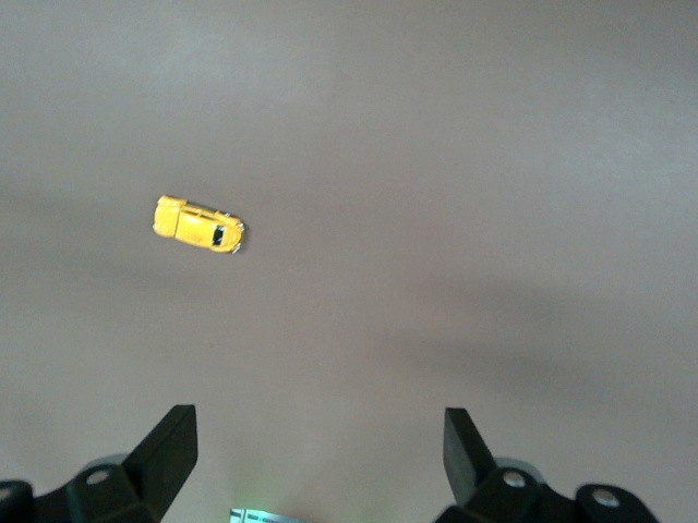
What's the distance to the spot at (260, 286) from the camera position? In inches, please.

21.0 in

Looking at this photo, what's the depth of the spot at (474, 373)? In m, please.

0.547 m

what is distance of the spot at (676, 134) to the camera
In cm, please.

47.0 cm

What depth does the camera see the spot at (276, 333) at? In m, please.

0.547 m

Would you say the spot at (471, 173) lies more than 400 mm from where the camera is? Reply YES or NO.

YES

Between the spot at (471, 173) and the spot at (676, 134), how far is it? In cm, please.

23.1 cm

